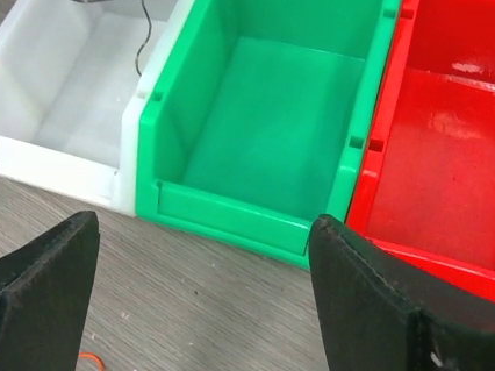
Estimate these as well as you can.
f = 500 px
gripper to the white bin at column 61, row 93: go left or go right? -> left
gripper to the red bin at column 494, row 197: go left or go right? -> right
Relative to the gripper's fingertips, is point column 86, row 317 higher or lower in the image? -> lower
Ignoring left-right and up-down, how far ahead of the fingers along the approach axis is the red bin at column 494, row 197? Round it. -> roughly 4 in
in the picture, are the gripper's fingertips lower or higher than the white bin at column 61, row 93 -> lower
